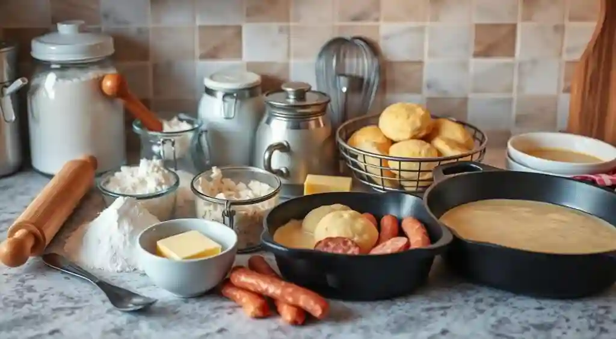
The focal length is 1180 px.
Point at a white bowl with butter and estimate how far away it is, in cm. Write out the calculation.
Position in the image: (186, 247)
Endpoints: (139, 258), (236, 252)
Apparent span = √((236 − 139)² + (258 − 252)²) = 97 px
Actual span ≈ 10.9 cm
Depth = focal length × actual span ÷ apparent span = 1180 × 10.9 ÷ 97 = 132.6 cm
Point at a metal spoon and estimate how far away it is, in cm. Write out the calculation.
Position in the image: (106, 288)
Endpoints: (44, 255), (145, 307)
Apparent span = √((145 − 44)² + (307 − 255)²) = 114 px
Actual span ≈ 13.0 cm
Depth = focal length × actual span ÷ apparent span = 1180 × 13.0 ÷ 114 = 134.6 cm
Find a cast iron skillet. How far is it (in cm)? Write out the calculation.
Position in the image: (355, 266)
Endpoints: (263, 245), (440, 251)
Apparent span = √((440 − 263)² + (251 − 245)²) = 177 px
Actual span ≈ 20.0 cm
Depth = focal length × actual span ÷ apparent span = 1180 × 20.0 ÷ 177 = 133.3 cm
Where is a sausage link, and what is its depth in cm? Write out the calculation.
Position in the image: (281, 290)
Endpoints: (231, 271), (329, 309)
Apparent span = √((329 − 231)² + (309 − 271)²) = 105 px
Actual span ≈ 11.5 cm
Depth = focal length × actual span ÷ apparent span = 1180 × 11.5 ÷ 105 = 129.2 cm
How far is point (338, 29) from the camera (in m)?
1.76
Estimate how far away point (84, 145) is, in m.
1.65
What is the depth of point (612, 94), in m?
1.70
